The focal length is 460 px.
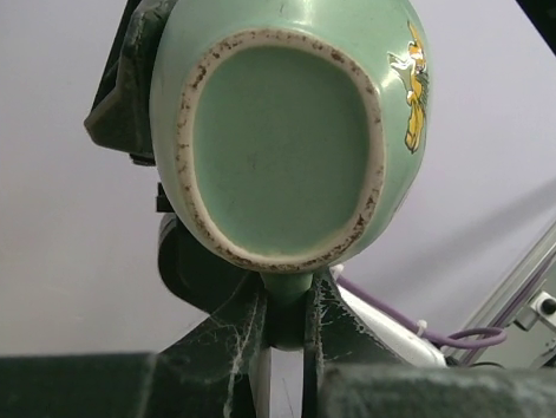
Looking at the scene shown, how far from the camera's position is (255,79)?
0.292 ft

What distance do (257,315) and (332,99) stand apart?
4.8cm

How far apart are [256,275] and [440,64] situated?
0.608 meters

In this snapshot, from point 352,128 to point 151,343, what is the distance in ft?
2.013

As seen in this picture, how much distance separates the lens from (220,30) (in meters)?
0.090

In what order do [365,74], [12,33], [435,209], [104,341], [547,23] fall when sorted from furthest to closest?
[547,23]
[435,209]
[104,341]
[12,33]
[365,74]

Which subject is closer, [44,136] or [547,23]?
[44,136]

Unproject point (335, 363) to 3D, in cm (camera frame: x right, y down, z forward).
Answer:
(0.4, 1.1, 3.3)

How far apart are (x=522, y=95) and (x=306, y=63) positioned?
697mm

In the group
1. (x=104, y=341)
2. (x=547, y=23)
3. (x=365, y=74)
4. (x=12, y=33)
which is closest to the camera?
(x=365, y=74)

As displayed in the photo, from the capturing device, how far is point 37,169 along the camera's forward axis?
1.920 feet

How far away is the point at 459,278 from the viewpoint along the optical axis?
2.314 feet

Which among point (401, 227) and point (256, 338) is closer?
point (256, 338)

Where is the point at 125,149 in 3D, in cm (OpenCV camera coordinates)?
(-5.5, -2.2, 17.0)

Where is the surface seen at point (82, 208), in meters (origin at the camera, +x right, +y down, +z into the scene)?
(-0.246, -0.001, 0.601)

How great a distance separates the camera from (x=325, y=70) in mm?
87

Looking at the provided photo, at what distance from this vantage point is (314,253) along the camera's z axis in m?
0.101

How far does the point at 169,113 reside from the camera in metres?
0.097

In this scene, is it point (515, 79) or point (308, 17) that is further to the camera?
point (515, 79)

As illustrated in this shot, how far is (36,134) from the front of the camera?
1.900 ft

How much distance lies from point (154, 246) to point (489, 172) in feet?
1.645

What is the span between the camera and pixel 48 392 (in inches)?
1.32

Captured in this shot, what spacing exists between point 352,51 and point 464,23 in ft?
2.107
